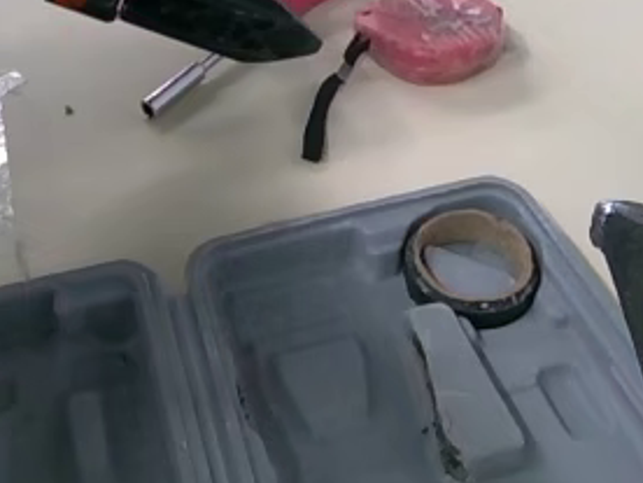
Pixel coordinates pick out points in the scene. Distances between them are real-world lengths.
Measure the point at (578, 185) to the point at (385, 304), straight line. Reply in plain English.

Roughly 0.099 m in a straight line.

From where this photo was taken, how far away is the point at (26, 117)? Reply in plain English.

Close to 0.377 m.

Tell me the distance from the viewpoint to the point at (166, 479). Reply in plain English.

Approximately 0.252 m.

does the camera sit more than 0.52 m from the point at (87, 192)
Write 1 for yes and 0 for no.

0

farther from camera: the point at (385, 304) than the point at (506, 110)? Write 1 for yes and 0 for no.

0

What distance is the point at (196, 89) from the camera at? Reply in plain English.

About 0.389 m from the camera.

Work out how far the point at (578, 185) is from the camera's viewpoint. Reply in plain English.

The depth is 0.350 m.

